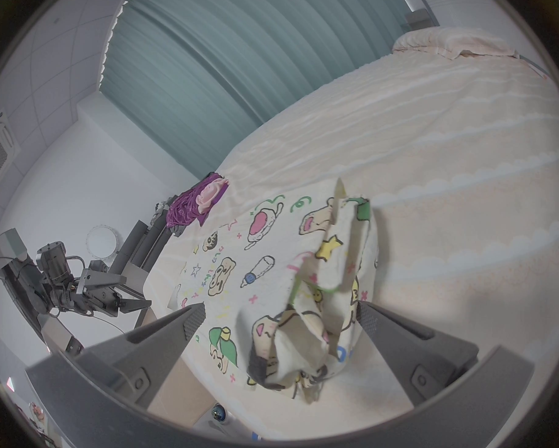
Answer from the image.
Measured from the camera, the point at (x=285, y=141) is 18.0 in away.
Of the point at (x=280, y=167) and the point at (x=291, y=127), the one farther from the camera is the point at (x=291, y=127).
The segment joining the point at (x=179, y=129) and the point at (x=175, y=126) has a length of 3.2 in.
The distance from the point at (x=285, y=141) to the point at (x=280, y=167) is 6.4 in.
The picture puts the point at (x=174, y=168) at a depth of 84.3 in.
